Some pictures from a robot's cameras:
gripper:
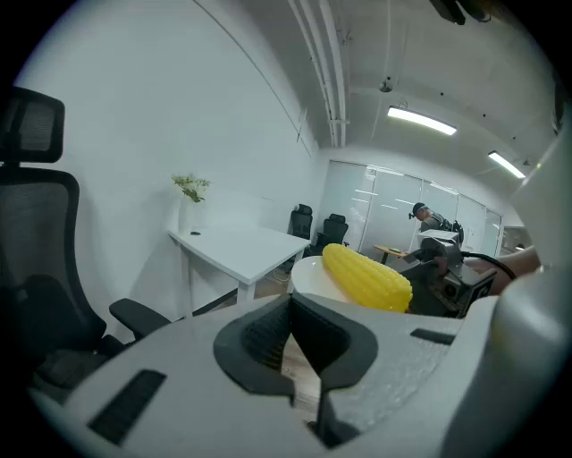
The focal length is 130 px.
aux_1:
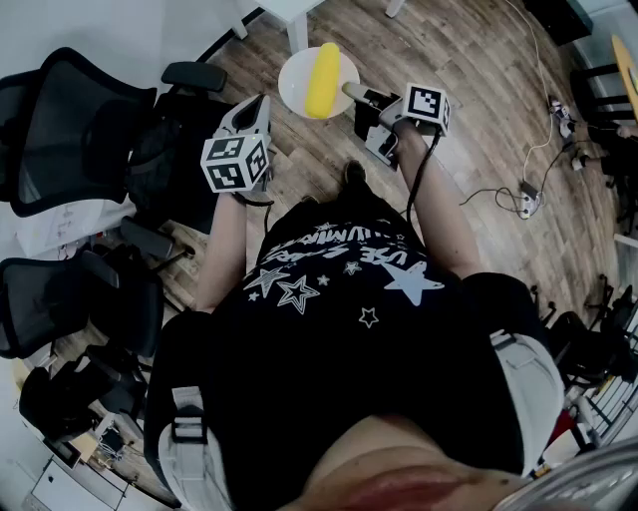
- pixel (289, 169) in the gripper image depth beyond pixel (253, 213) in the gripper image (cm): 47.1
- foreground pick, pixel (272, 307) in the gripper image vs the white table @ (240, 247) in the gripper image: pixel (272, 307) in the gripper image
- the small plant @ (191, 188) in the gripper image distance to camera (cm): 55.7
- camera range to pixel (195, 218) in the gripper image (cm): 77.6
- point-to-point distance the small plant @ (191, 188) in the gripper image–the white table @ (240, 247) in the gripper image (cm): 38.2
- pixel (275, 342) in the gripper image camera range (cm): 7.9
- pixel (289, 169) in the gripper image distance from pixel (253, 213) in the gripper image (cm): 89.9
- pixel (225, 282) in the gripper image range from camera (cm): 118.2
